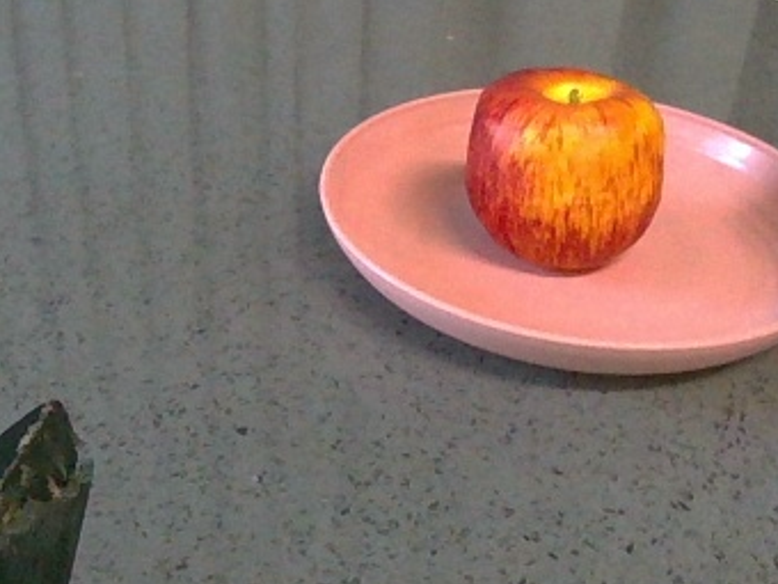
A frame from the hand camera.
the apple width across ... 68 millimetres.
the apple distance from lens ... 299 millimetres.
